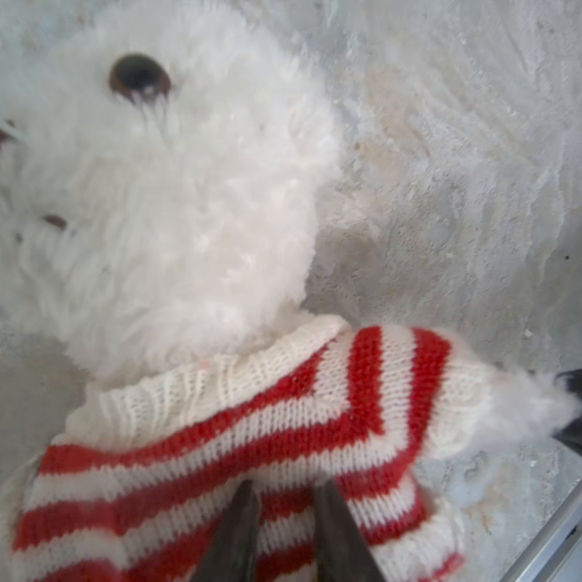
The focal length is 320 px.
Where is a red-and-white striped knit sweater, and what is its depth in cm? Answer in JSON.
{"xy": [345, 403], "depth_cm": 9.2}
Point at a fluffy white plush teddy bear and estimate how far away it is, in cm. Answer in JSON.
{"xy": [160, 152], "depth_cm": 8.6}
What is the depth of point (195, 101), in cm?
9.1
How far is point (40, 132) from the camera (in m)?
0.082
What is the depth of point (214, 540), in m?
0.070
